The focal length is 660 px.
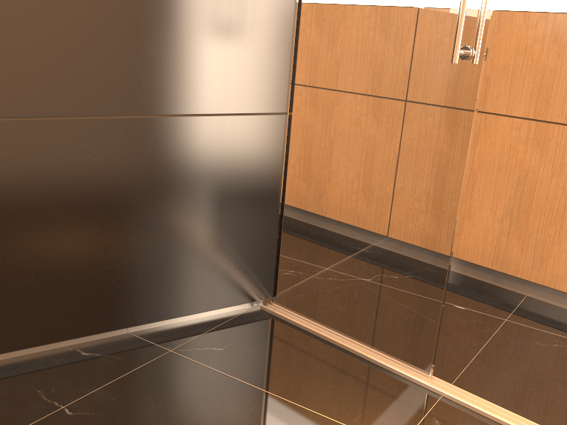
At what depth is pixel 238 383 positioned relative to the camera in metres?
2.46

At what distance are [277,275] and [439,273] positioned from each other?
0.86 metres

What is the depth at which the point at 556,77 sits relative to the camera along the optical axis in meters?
3.29

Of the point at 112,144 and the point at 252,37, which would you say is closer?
the point at 112,144

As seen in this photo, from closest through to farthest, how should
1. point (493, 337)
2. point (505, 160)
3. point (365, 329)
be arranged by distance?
point (365, 329), point (493, 337), point (505, 160)

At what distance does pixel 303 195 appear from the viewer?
2.90 meters

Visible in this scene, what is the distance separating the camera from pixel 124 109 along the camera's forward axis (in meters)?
2.45

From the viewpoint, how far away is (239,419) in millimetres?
2230

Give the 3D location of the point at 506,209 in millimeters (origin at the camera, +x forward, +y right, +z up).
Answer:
(3555, 1187, 16)

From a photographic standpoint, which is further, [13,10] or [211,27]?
[211,27]

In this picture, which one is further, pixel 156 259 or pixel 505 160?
pixel 505 160

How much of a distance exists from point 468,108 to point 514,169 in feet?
4.32

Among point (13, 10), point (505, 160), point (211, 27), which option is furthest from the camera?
point (505, 160)

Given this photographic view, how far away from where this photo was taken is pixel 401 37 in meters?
2.46

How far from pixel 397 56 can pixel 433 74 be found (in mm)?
169

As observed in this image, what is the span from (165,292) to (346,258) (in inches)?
30.8

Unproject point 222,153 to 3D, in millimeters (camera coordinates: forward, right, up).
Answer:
(2756, -255, 246)

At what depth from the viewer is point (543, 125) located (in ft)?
11.0

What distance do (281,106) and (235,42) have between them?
359mm

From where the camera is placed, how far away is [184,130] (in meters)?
2.62

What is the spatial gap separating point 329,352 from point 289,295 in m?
0.38

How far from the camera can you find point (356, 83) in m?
2.62

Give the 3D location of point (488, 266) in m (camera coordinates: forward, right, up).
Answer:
(3.67, 1.13, -0.30)
